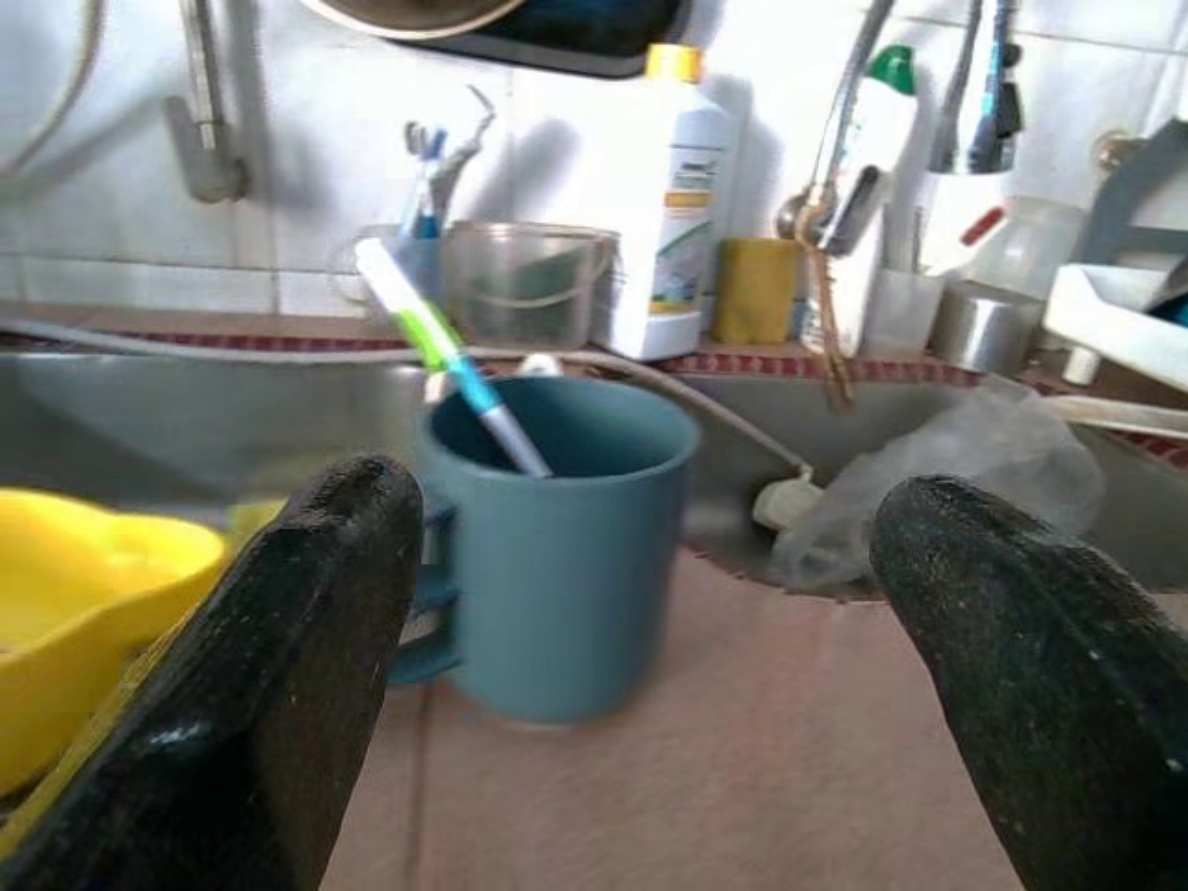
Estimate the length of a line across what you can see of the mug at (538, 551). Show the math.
Actual span ≈ 11.3 cm
Opposite edges: (507, 716), (571, 379)
Span in pixels = √((571 - 507)² + (716 - 379)²) = 343 px
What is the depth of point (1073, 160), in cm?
69.2
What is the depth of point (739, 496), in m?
0.670
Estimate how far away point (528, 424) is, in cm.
26.0
